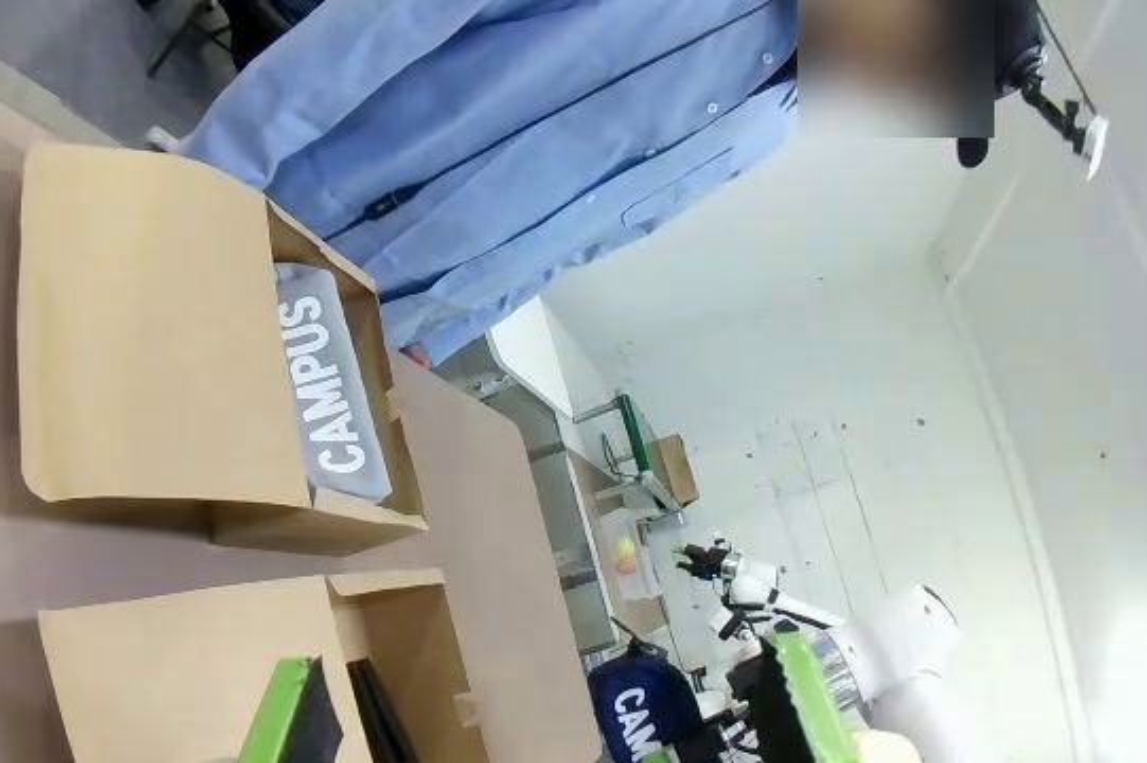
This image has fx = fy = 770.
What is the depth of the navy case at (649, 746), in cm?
79.4
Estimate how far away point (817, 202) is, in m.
2.970
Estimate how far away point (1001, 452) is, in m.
3.214
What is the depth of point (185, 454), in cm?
38.3
